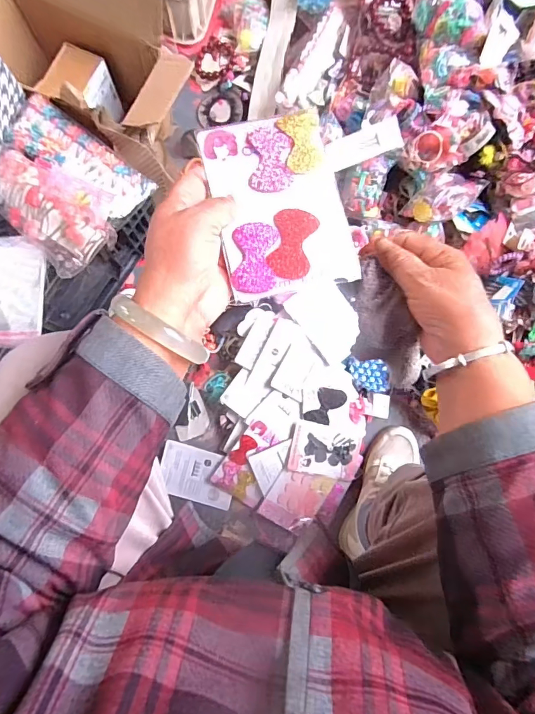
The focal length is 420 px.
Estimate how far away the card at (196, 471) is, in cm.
75.7
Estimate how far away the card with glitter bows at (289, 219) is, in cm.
32.5
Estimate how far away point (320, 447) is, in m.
0.745
